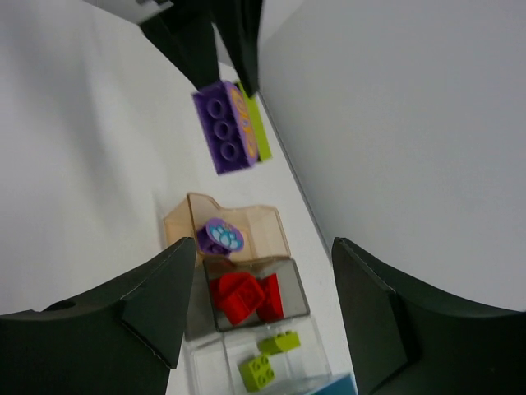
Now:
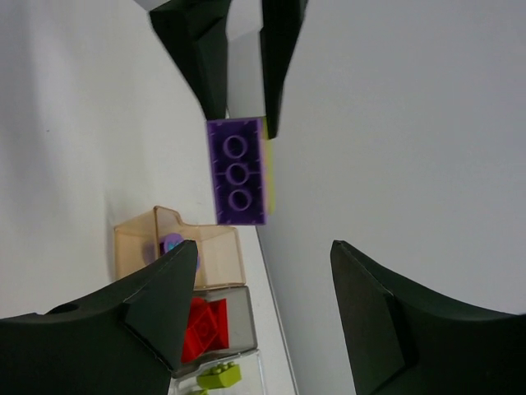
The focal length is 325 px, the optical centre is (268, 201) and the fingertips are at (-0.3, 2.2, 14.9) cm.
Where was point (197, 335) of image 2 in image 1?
[243, 300]
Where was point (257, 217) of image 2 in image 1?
[244, 162]
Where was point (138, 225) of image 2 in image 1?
[180, 214]
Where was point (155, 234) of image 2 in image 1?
[191, 221]
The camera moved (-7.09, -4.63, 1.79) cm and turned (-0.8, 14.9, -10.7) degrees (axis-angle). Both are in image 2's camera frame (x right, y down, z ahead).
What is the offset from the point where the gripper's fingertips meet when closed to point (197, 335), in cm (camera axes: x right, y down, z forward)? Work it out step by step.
Same point in image 1: (243, 300)
Lens distortion: small
Corrected for the turn = (243, 300) rotated by (0.8, -14.9, 10.7) degrees = (136, 286)
Disparity in x = 136 - 197 = -61 px
Pixels from centre = 136 - 268 = -132 px
Depth = (focal length * move right - pixels from centre * move ahead) / disparity = (325 * (-7.09) - (-132) * 1.79) / (-61) = (-2304.25 - (-236.28)) / (-61) = -2067.97 / (-61) = 33.9 cm
Right of the camera = (x - centre x) * depth / focal length = (197 - 268) * 33.9 / 325 = -7.4 cm
Down from the camera = (y - centre y) * depth / focal length = (335 - 201) * 33.9 / 325 = 14.0 cm
Offset = (right, down, depth) - fingertips = (-7.4, 14.0, 33.9) - (-0.3, 2.2, 14.9) = (-7.1, 11.8, 19.0) cm
Between the fingers? no
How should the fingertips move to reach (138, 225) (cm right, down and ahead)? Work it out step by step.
Same point in image 1: (180, 214)
Lens distortion: small
Corrected for the turn = (180, 214) rotated by (0.8, -14.9, 10.7) degrees = (80, 184)
Disparity in x = 80 - 138 = -58 px
Pixels from centre = 80 - 268 = -188 px
Depth = (focal length * move right - pixels from centre * move ahead) / disparity = (325 * (-7.09) - (-188) * 1.79) / (-58) = (-2304.25 - (-336.52)) / (-58) = -1967.73 / (-58) = 33.9 cm
Right of the camera ~ -13.7 cm
Down from the camera ~ 2.5 cm
Offset = (right, down, depth) - fingertips = (-13.7, 2.5, 33.9) - (-0.3, 2.2, 14.9) = (-13.4, 0.3, 19.0) cm
Between the fingers? no
